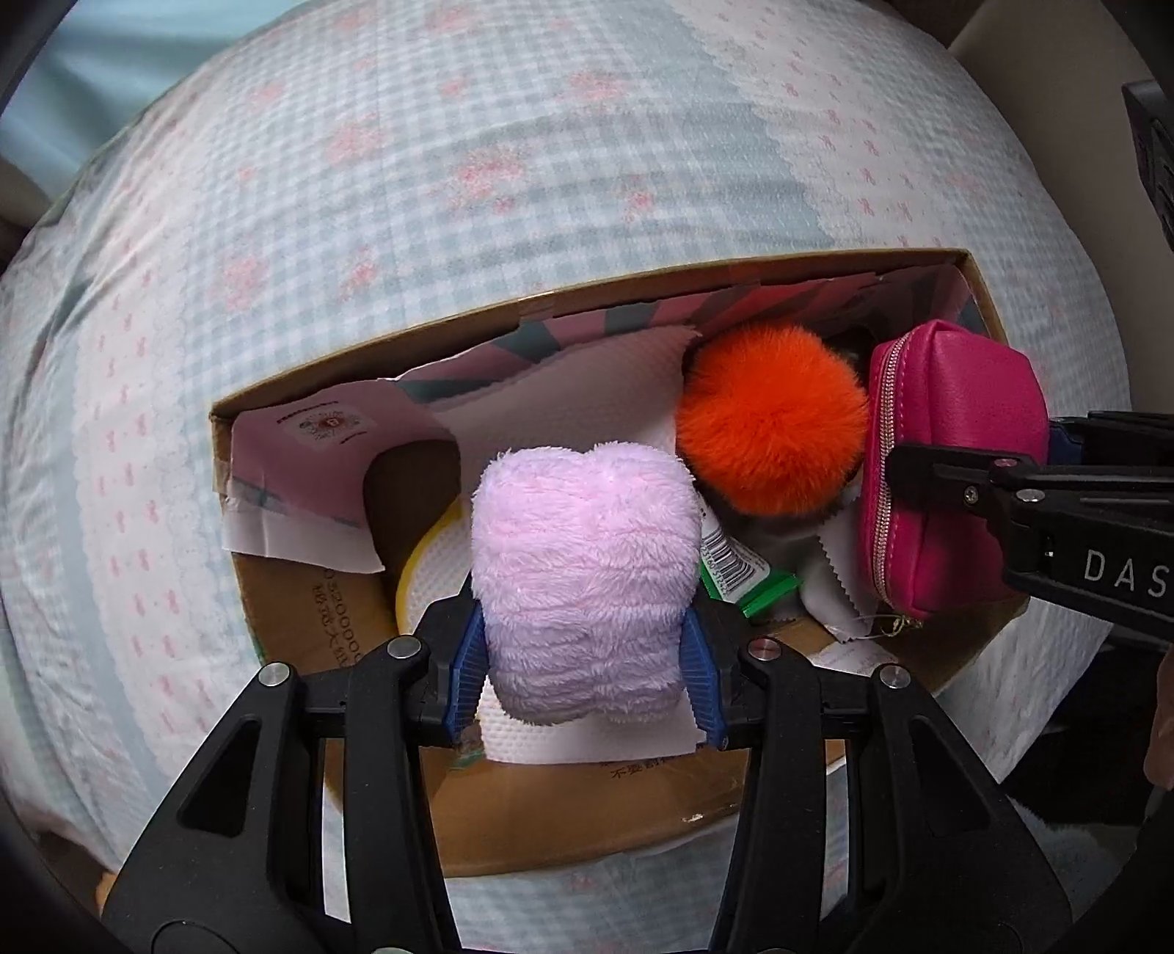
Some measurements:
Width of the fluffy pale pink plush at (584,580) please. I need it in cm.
4.9
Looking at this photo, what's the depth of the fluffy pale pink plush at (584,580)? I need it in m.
0.087
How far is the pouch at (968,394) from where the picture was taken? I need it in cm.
10.5
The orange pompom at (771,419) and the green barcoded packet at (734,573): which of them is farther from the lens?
green barcoded packet
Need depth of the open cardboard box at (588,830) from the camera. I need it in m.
0.111
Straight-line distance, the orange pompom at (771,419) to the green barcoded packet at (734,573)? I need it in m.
0.065
